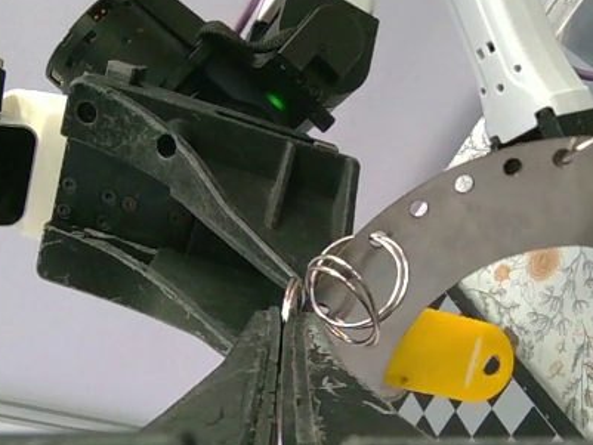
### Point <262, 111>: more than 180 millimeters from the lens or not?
Yes

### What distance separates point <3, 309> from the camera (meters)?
0.870 meters

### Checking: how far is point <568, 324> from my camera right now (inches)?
21.7 inches

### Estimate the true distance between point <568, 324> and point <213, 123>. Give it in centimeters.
44.5 centimeters

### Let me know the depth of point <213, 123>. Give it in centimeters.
21.7 centimeters

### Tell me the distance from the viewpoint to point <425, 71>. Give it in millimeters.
758 millimeters

